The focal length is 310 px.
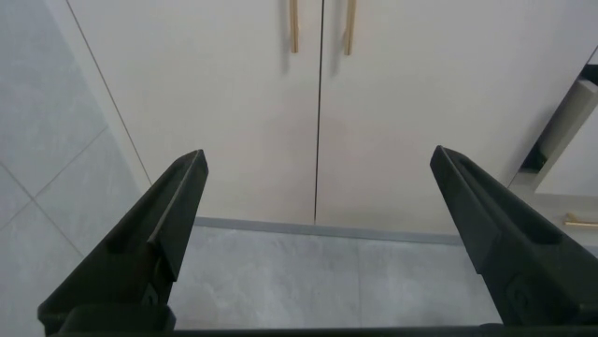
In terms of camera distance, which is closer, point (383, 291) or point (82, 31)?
point (82, 31)

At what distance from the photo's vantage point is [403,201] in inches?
27.18

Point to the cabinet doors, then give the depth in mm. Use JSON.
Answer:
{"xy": [318, 103], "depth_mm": 550}

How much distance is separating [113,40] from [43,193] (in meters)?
0.285

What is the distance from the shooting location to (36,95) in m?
0.479

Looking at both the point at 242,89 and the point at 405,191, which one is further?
the point at 405,191

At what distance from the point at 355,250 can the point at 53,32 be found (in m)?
0.807

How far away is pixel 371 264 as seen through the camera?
2.668 ft

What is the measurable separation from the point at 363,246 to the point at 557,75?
576 mm

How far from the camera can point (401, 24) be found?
45.0 centimetres

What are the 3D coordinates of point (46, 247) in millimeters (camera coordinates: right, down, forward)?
(-440, 132, 519)

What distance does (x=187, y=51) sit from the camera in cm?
51.0

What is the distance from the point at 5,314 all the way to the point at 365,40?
2.308 ft

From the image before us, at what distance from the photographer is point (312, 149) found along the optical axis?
620 mm

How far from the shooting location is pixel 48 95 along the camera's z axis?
19.56 inches

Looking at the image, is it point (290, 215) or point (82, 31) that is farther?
point (290, 215)

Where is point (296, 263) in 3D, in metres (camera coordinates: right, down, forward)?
(-0.003, 0.247, 0.818)

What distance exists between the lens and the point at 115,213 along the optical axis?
0.675 meters
